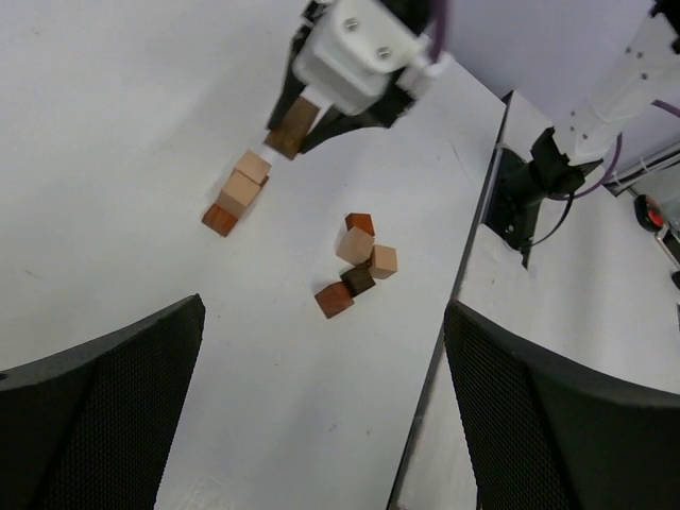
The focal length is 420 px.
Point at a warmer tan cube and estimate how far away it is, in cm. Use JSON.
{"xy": [384, 257], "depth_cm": 48.3}
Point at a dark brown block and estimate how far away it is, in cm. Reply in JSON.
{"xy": [284, 138], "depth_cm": 35.0}
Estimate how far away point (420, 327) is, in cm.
50.7
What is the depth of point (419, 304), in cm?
52.0
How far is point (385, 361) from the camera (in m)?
0.465
